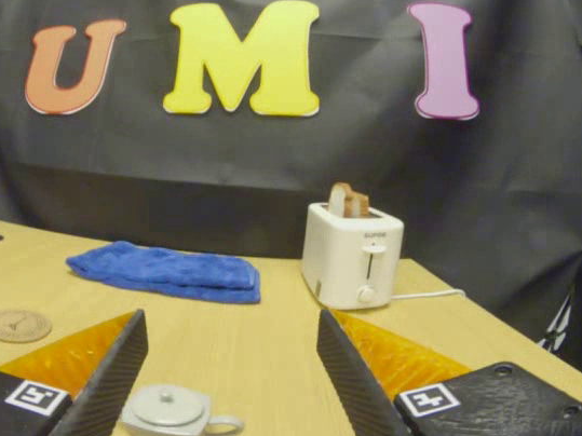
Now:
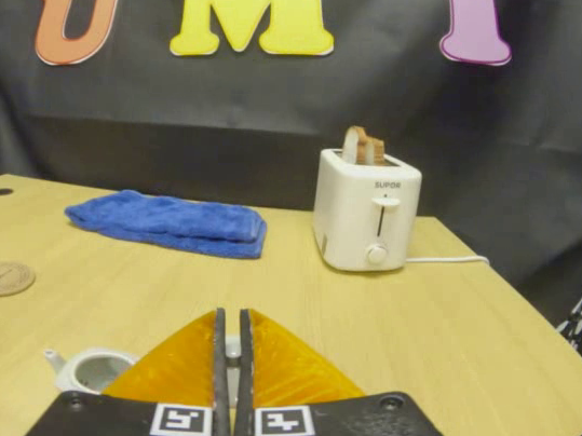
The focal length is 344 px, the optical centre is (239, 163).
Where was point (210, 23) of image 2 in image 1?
[202, 82]
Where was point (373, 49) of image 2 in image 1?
[354, 109]
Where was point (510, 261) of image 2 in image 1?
[484, 292]
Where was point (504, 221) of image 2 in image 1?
[476, 257]
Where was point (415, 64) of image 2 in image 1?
[392, 122]
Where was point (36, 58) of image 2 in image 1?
[25, 105]
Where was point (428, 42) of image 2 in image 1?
[404, 102]
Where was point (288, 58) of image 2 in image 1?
[277, 119]
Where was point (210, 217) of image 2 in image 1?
[208, 267]
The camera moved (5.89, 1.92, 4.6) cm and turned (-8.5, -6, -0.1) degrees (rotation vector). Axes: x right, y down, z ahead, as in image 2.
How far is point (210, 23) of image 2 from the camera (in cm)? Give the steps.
In image 1: (202, 82)
Lens distortion: too large to triangulate
Depth ≈ 69.8 cm
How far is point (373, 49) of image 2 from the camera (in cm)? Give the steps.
In image 1: (354, 109)
Lens distortion: too large to triangulate
Depth ≈ 59.6 cm
